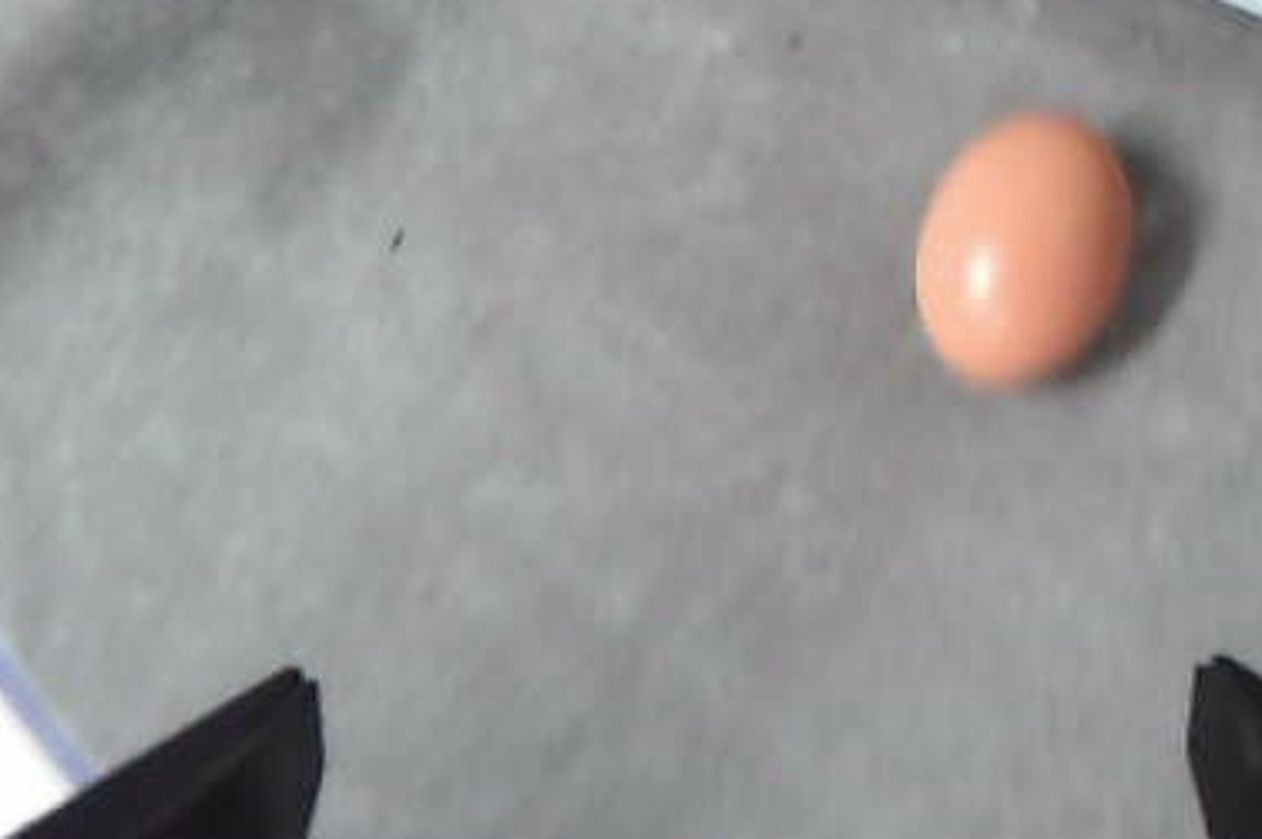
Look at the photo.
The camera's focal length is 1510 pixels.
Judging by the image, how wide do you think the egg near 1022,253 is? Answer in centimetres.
Close to 4.3 cm.

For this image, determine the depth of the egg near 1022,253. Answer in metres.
The camera is 0.306 m from the egg near 1022,253.

